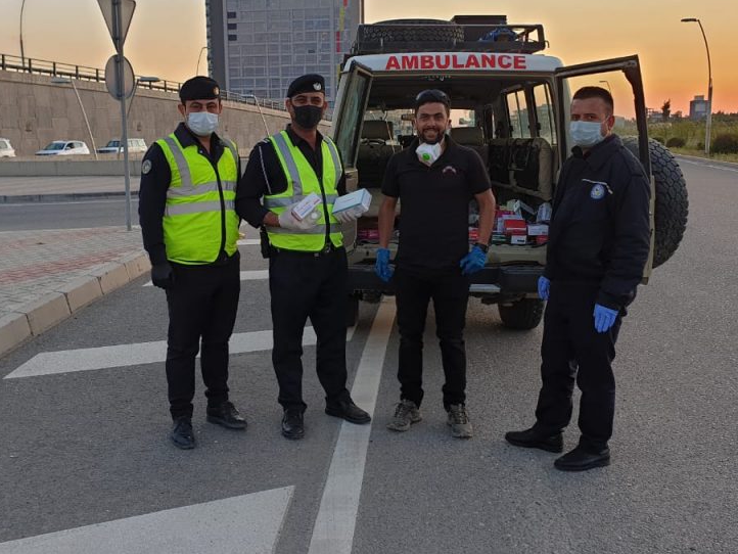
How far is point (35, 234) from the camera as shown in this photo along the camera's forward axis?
35.8 feet

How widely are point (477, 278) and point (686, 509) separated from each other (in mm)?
2033

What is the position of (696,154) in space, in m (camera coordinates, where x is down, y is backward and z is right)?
(-7.98, -48.36, 21.20)

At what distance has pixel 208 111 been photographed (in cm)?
383

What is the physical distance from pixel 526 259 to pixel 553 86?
60.1 inches

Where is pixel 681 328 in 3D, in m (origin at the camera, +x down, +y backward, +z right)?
(0.42, -6.26, 2.59)

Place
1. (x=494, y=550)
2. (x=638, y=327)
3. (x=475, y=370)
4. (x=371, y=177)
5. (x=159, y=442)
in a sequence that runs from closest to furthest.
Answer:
1. (x=494, y=550)
2. (x=159, y=442)
3. (x=475, y=370)
4. (x=638, y=327)
5. (x=371, y=177)

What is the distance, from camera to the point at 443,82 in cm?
665

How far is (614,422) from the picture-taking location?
170 inches

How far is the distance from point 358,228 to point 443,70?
1394mm

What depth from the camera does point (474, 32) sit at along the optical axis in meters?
7.98

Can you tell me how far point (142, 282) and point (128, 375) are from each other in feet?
10.7

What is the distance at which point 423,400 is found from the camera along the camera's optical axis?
469 centimetres

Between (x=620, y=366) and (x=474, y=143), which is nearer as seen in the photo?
(x=620, y=366)

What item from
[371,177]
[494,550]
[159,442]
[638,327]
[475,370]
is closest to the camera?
[494,550]

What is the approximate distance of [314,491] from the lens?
3414 millimetres

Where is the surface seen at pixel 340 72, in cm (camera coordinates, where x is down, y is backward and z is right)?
(-186, -650, -26)

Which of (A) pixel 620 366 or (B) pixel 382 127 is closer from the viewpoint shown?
(A) pixel 620 366

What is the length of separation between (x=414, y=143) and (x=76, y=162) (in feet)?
77.9

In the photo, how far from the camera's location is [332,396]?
14.2 feet

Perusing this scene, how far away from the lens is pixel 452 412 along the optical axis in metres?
4.18

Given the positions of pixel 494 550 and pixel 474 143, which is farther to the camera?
pixel 474 143

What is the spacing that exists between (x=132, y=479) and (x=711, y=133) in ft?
189
